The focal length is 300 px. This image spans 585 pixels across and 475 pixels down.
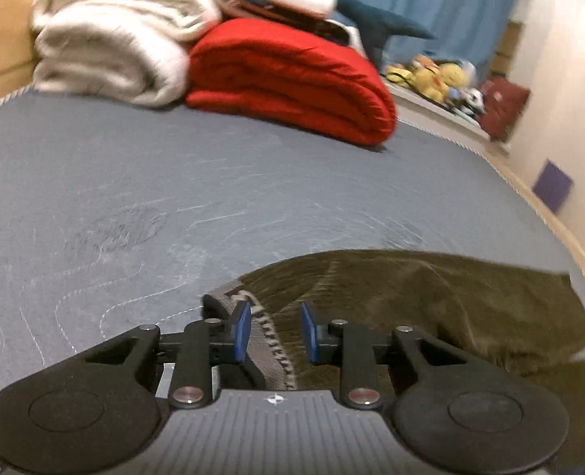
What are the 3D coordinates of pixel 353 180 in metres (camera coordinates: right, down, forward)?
(0.130, -0.122, 0.619)

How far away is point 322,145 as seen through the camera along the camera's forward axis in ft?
2.378

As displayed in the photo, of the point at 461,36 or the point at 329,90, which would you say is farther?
the point at 461,36

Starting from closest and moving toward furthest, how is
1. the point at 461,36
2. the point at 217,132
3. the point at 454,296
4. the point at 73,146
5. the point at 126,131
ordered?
the point at 454,296, the point at 73,146, the point at 126,131, the point at 217,132, the point at 461,36

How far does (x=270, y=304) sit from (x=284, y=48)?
0.595m

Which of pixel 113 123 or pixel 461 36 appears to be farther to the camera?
pixel 461 36

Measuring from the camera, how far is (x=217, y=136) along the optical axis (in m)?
0.613

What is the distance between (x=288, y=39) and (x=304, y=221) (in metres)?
0.477

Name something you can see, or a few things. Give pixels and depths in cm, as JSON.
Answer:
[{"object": "folded red blanket", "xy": [290, 76], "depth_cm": 65.2}, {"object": "grey mattress", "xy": [165, 192], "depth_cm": 41.7}, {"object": "white blanket", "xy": [113, 44], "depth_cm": 52.8}, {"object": "grey elastic waistband", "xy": [270, 340], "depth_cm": 25.5}]

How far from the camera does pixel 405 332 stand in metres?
0.090

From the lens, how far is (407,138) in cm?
106.4

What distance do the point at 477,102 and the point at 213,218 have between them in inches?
65.74

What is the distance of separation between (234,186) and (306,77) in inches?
14.81

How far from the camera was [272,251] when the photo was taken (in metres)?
0.388

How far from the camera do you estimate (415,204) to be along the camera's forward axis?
626mm

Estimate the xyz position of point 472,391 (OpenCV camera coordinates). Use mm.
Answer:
(46, 39, 58)

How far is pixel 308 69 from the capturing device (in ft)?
2.089

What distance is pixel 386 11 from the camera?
697 mm
